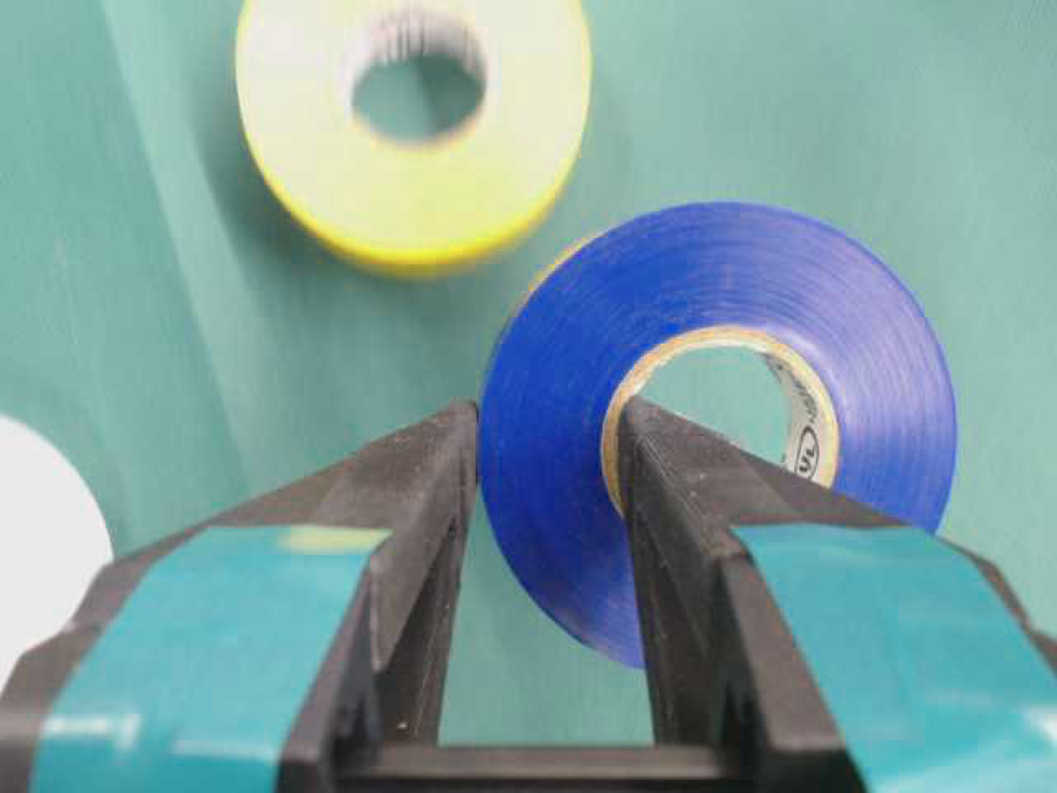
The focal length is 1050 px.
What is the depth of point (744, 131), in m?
0.248
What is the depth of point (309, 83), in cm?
22.4
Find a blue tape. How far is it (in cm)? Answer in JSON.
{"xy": [677, 271], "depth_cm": 13.7}
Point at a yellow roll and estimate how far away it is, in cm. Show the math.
Position in the image: (417, 210)
Edges: (248, 138), (580, 138)
Apparent size = 580 - 248 = 332 px
Real size ~ 7.1 cm
Depth = focal length * real size / apparent size = 1050 * 7.1 / 332 = 22.5 cm
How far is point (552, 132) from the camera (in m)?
0.226
